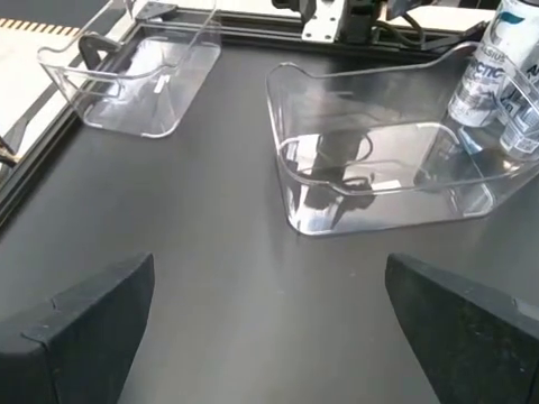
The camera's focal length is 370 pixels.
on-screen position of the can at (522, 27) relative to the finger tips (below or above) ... above
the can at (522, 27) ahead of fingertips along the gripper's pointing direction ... 301 mm
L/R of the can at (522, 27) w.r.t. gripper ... right
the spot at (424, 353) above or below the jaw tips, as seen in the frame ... below
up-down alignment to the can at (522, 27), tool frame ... up 100 mm
